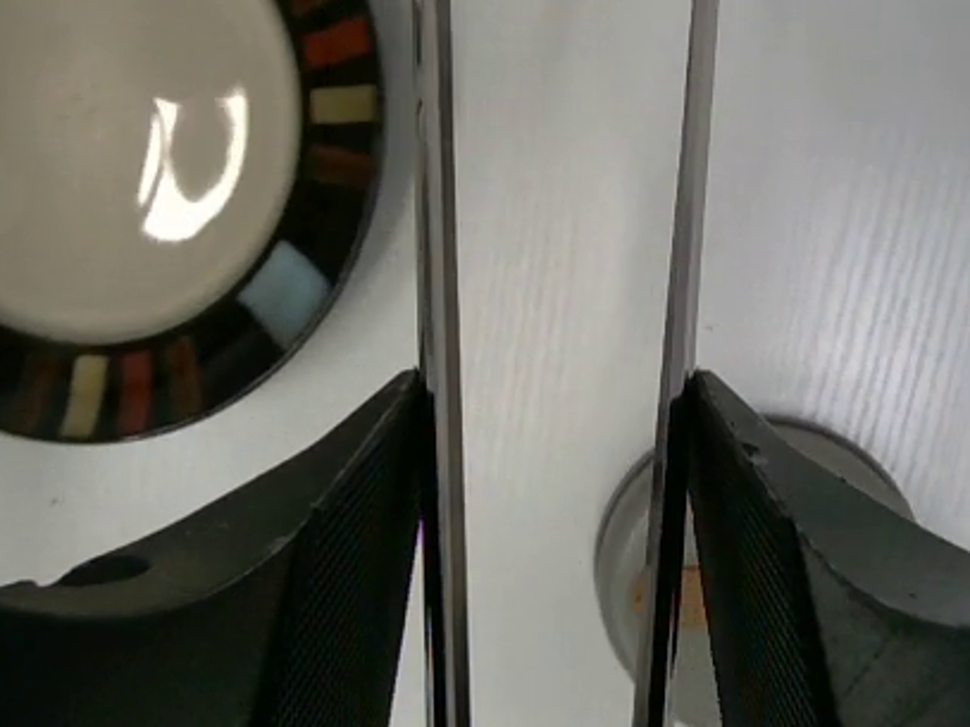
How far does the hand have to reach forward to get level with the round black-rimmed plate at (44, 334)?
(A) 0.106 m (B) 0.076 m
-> (A)
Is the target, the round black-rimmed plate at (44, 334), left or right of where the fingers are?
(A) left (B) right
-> (A)
